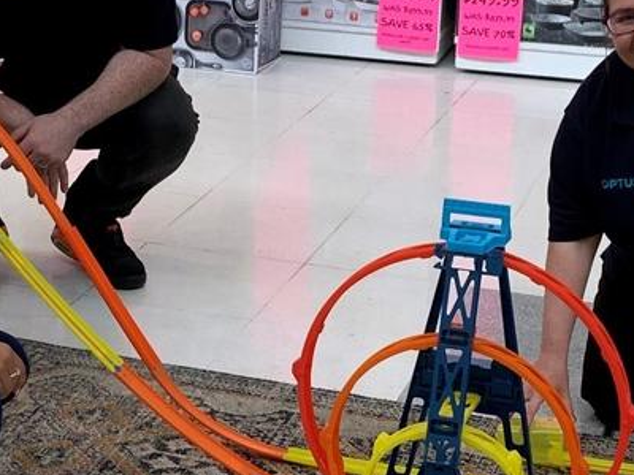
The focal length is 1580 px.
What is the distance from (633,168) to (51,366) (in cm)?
100

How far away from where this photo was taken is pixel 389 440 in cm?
188

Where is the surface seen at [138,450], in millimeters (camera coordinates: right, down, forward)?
(-264, 316, 2350)

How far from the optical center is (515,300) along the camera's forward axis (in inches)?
119

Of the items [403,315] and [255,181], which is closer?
[403,315]

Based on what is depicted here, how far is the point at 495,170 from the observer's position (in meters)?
3.77

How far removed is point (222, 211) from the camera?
3.46 m

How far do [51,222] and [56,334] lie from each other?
24.6 inches

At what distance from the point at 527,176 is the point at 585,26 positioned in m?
1.00

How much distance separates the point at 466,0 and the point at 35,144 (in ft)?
7.32

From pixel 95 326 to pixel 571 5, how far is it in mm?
2237

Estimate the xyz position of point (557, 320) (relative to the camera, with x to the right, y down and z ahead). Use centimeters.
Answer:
(34, 12, 224)

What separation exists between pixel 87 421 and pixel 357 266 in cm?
89

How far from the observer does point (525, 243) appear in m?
3.32

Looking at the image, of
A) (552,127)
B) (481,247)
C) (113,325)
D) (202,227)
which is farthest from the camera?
(552,127)

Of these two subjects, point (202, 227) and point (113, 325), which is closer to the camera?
point (113, 325)

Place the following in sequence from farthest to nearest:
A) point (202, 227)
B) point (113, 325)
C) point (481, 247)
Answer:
point (202, 227) > point (113, 325) > point (481, 247)

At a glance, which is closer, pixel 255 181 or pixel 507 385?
pixel 507 385

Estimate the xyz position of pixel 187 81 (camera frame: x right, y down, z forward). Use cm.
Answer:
(-37, -44, 446)

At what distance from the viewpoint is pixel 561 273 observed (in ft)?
7.66

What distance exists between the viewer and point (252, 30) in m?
4.54

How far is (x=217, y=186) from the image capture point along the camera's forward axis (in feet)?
11.8

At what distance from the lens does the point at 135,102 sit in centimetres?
296
